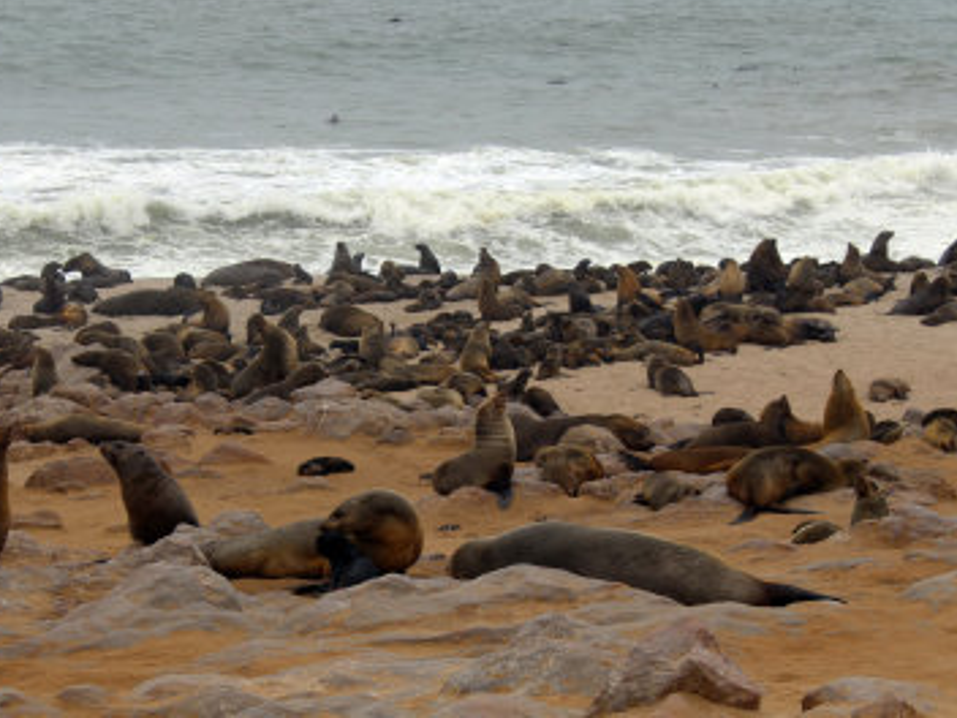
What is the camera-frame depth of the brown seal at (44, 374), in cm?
2398.4
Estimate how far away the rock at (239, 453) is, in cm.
1921.9
